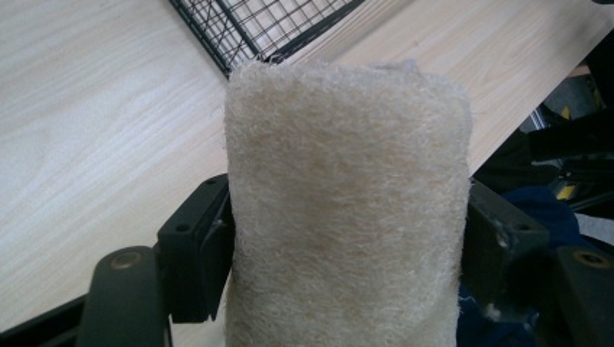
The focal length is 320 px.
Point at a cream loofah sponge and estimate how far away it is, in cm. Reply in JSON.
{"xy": [348, 136], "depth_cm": 6.2}
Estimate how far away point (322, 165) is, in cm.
6.4
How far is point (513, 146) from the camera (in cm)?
43.7
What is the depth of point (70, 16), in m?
0.201
